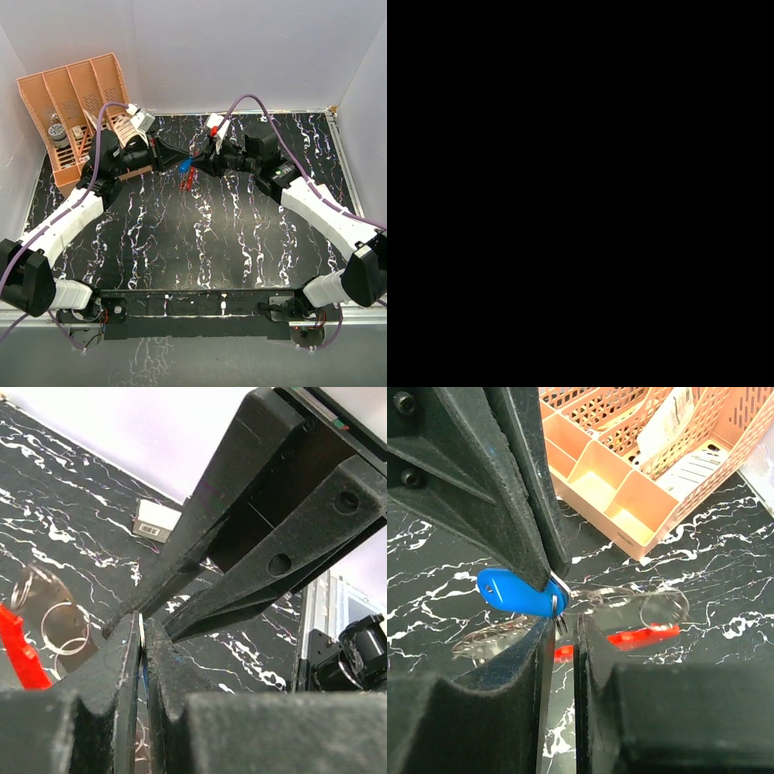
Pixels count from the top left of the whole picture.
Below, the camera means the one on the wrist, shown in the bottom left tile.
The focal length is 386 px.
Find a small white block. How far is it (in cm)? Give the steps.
Location: (156, 521)
Edge pixels: (149, 538), (160, 504)
Apparent size = sqrt((160 - 149)**2 + (538 - 504)**2) = 36 px
True size ~ 6.3 cm
Distance = focal length * true size / apparent size = 386 * 6.3 / 36 = 67.5 cm
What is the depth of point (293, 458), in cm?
15.0
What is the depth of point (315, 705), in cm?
3.3
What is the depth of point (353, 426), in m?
0.139
